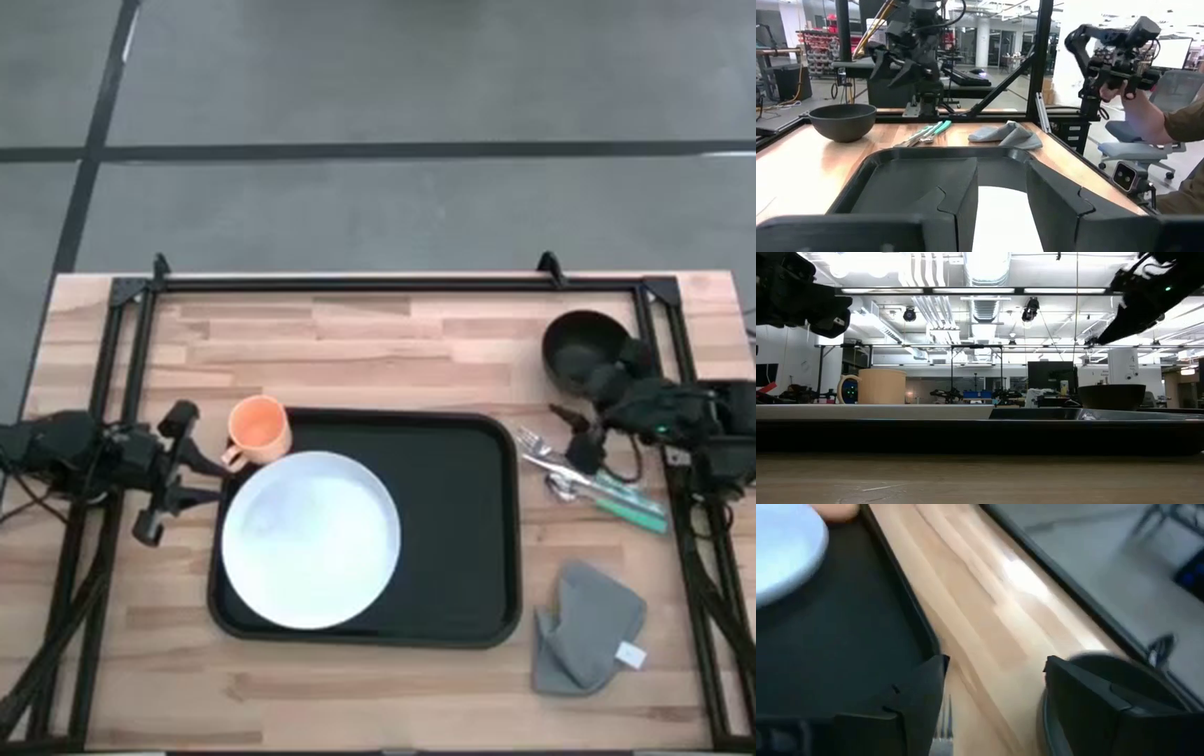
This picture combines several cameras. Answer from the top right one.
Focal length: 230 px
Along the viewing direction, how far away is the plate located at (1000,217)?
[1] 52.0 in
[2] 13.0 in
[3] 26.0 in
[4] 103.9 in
2

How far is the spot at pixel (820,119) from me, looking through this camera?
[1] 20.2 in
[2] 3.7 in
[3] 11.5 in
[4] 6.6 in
1

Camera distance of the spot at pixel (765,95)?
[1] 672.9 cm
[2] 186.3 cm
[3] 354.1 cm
3

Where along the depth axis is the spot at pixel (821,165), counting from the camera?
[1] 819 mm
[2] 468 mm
2

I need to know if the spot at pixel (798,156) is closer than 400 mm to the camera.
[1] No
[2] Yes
1

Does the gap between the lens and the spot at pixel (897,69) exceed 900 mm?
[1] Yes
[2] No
2

